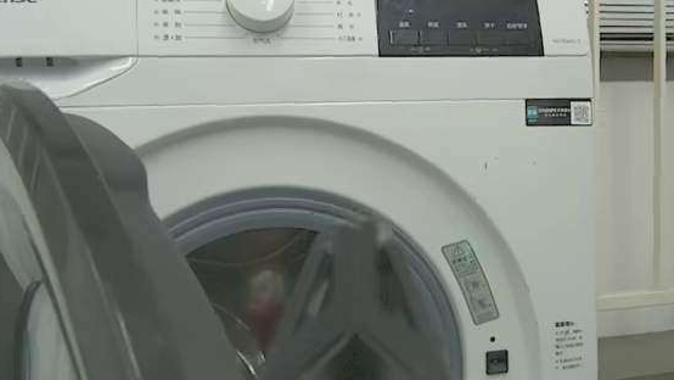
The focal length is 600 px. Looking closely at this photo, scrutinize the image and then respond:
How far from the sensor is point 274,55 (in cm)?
46.0

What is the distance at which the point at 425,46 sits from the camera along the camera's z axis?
0.478 metres

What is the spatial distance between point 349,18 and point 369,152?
109mm

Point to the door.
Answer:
[82,257]

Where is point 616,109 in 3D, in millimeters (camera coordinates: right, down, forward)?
(609, -176, 1272)

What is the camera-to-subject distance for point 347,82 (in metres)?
0.470

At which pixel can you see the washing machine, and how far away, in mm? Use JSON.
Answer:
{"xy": [82, 12], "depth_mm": 433}

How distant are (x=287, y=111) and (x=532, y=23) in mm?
220

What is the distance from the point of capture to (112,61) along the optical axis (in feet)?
1.441

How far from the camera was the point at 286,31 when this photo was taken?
1.518 ft

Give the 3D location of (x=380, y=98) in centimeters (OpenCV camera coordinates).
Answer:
(3.4, -7.4, 47.5)

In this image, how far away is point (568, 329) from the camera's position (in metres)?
0.525

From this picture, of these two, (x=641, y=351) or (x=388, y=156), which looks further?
(x=641, y=351)

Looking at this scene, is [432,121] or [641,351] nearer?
[432,121]

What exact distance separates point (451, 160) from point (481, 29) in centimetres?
11.1

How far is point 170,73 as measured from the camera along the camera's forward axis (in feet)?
1.463

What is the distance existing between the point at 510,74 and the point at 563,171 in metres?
0.095

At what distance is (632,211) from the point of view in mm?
1328

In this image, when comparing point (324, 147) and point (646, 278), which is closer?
point (324, 147)
